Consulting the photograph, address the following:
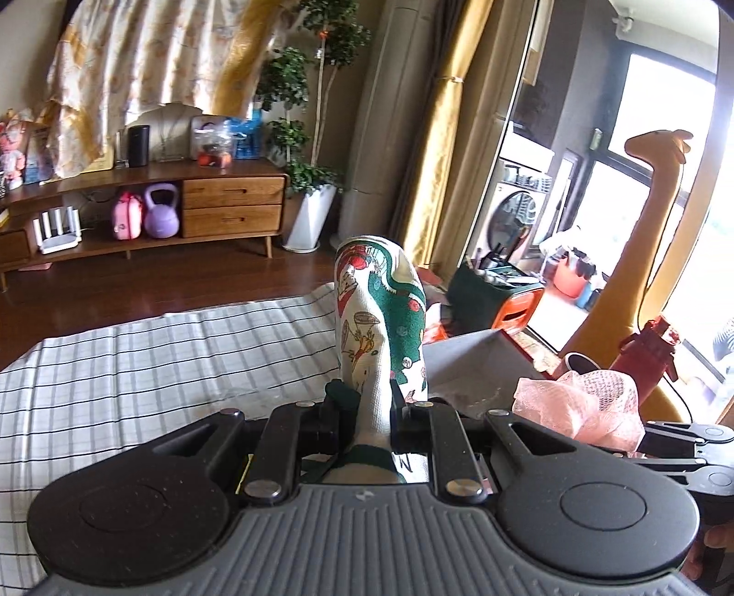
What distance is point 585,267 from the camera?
7.561ft

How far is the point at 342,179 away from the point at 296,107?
0.514m

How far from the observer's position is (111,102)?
1070 millimetres

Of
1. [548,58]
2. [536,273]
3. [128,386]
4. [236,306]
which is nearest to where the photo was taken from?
[128,386]

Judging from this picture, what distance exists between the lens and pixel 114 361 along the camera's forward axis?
455mm

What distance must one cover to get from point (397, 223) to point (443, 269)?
383 millimetres

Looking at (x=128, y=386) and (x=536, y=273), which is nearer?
(x=128, y=386)

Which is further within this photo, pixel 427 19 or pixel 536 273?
pixel 536 273

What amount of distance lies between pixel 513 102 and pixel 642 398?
156.3 centimetres

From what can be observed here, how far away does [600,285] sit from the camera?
228.0 centimetres

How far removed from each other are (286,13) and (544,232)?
2.530m

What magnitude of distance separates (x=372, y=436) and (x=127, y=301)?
1.604 meters

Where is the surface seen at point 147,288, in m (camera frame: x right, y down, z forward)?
(-1.014, -0.074, 1.394)

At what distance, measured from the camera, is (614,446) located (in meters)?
0.167

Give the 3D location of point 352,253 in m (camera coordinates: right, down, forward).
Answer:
(-0.005, -0.025, 0.168)

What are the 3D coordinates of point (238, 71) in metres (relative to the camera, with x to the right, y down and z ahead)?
(-0.626, -1.166, 1.352)

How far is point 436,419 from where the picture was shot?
0.092 m

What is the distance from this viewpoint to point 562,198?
2467 mm

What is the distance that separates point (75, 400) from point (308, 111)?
1707 millimetres

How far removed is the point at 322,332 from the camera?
2.096 ft

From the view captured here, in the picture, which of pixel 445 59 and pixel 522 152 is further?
pixel 522 152

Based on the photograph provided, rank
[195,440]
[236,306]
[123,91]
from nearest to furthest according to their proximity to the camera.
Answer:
[195,440]
[236,306]
[123,91]

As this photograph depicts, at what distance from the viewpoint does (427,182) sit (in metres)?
1.665
